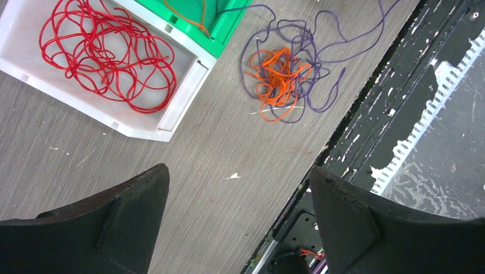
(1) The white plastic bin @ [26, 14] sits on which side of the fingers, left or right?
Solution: Left.
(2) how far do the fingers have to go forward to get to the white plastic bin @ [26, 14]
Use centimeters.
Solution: 14.7 centimeters.
